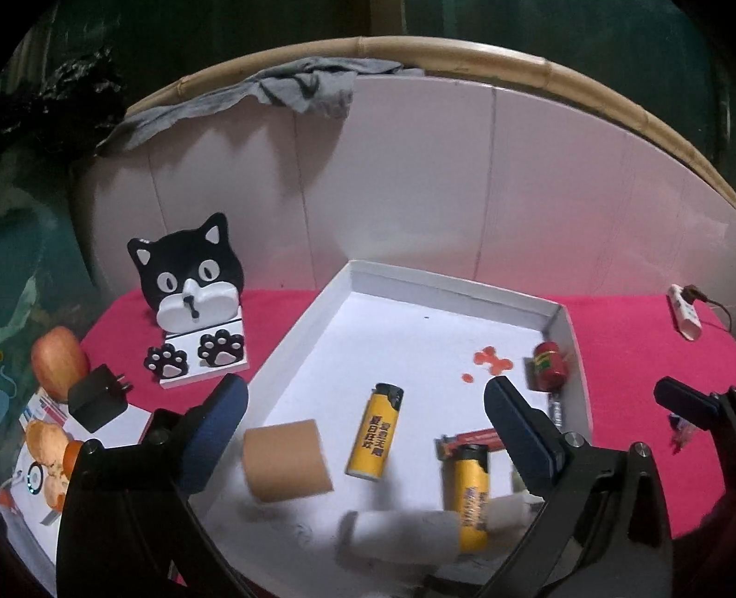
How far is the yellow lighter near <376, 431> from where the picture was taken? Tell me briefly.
Somewhere near 190 mm.

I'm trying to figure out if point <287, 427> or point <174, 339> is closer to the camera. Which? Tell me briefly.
It's point <287, 427>.

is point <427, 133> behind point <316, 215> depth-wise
no

